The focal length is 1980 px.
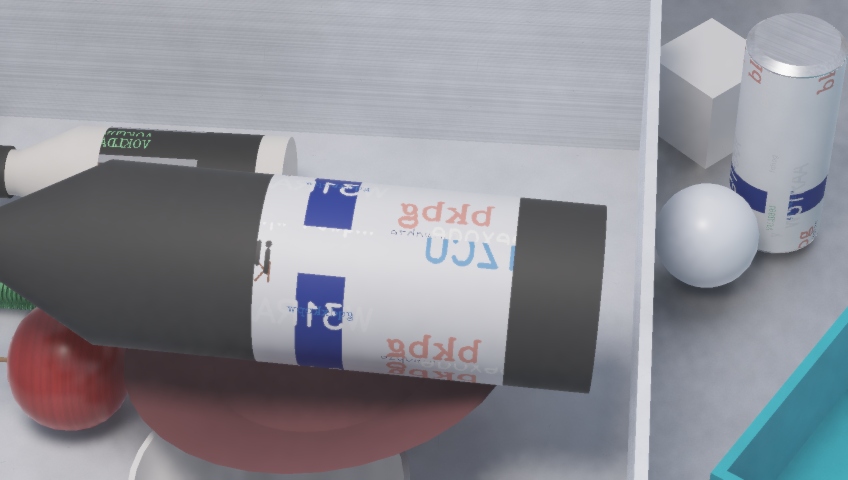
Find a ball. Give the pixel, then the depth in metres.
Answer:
[706, 235], 1.054 metres

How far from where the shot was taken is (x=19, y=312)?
3.559 ft

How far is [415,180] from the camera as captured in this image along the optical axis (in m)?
1.16

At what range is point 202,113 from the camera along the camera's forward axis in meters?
1.19

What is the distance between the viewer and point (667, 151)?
1176mm

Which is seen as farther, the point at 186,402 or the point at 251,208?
the point at 186,402

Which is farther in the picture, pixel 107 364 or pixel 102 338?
pixel 107 364

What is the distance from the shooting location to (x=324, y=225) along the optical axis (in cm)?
89.0

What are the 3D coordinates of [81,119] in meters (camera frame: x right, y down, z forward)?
(-0.208, -0.073, 1.202)

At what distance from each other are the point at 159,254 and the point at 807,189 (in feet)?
1.24

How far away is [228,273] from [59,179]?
0.24 meters

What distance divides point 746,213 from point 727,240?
0.02 m

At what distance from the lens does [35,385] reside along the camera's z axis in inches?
38.58

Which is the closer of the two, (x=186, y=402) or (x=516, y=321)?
(x=516, y=321)

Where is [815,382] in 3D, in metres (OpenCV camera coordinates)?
(0.193, 0.070, 0.976)

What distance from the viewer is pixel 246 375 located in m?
0.98

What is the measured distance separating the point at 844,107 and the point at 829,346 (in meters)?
0.27

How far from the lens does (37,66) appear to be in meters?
1.18
